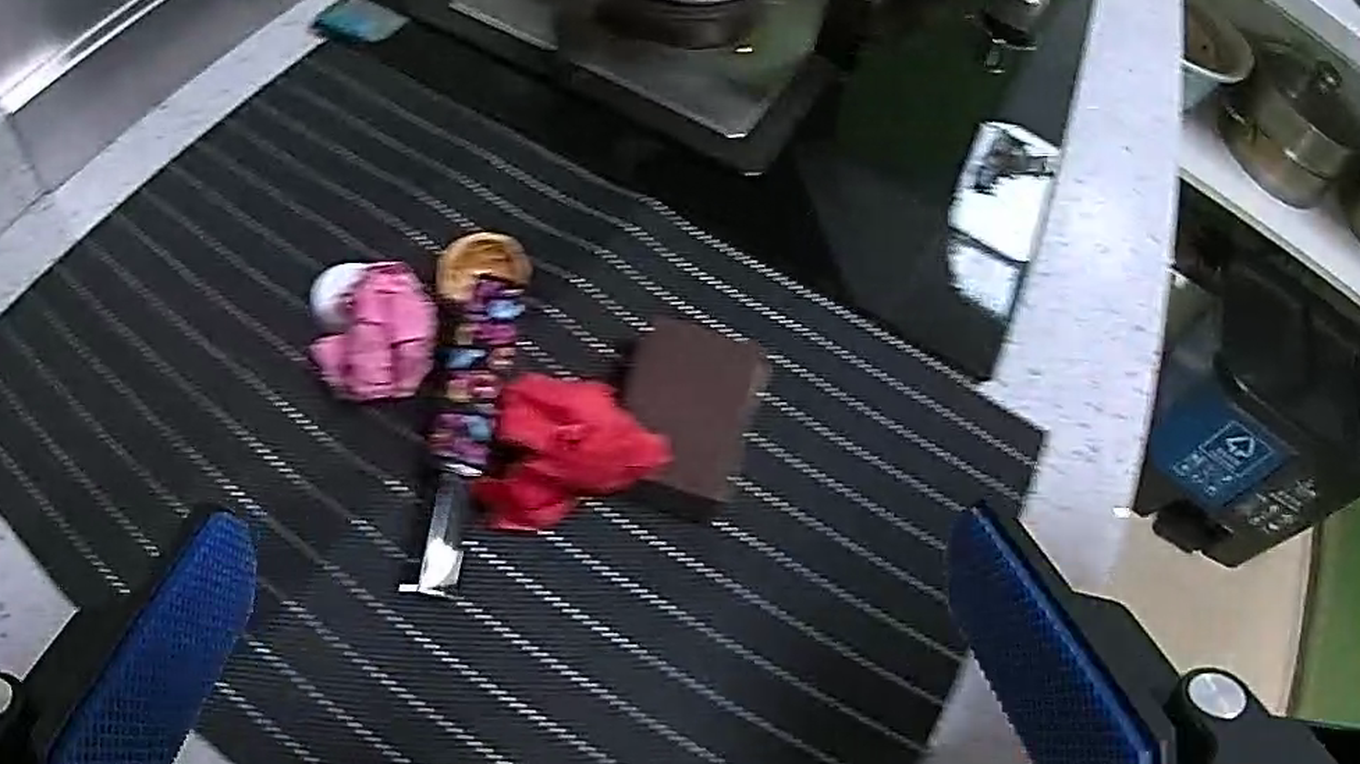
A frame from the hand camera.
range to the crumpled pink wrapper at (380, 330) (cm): 31.2
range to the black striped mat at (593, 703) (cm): 27.5
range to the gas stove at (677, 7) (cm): 44.8
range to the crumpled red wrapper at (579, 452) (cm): 29.3
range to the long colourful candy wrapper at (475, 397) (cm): 31.1
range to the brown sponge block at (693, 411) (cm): 32.1
